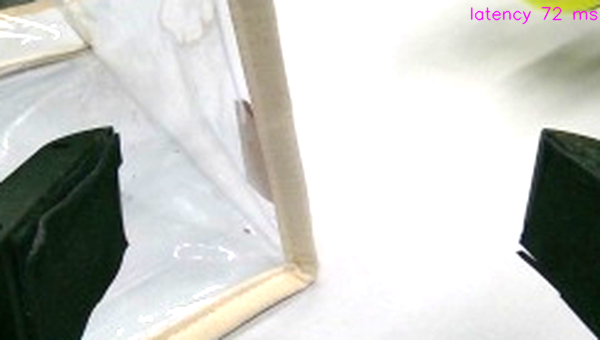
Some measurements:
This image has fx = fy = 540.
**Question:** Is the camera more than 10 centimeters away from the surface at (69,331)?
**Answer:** no

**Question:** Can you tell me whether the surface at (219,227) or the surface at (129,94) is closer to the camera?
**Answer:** the surface at (219,227)

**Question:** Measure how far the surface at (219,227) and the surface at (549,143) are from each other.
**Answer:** 13 centimeters

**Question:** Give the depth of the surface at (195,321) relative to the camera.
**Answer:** 17 centimeters

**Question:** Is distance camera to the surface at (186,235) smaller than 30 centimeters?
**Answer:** yes

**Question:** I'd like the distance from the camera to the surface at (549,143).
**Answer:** 9 centimeters

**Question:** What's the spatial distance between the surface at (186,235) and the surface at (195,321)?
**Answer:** 4 centimeters

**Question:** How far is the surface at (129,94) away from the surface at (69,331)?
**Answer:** 23 centimeters

